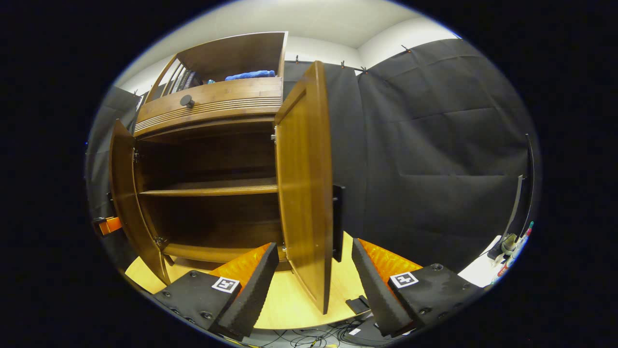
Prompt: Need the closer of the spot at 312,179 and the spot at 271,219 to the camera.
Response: Closer: the spot at 312,179

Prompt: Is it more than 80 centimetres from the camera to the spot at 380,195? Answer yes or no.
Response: yes

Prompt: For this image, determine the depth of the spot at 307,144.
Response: Roughly 20.0 centimetres from the viewpoint.

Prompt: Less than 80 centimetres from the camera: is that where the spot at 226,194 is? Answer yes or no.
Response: yes

